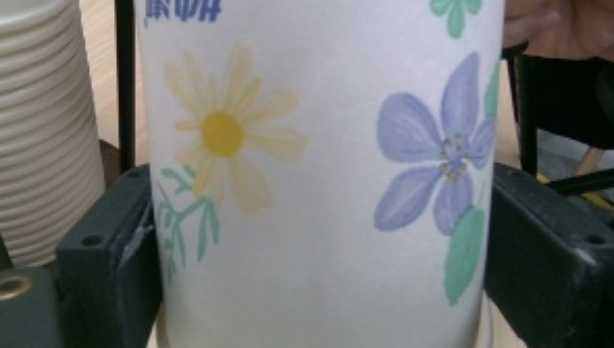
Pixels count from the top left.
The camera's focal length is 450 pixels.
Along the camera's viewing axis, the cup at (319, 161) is 0.049 m out.
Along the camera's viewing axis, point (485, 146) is 0.059 m out.
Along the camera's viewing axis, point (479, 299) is 0.069 m out.
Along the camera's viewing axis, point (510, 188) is 0.075 m out.
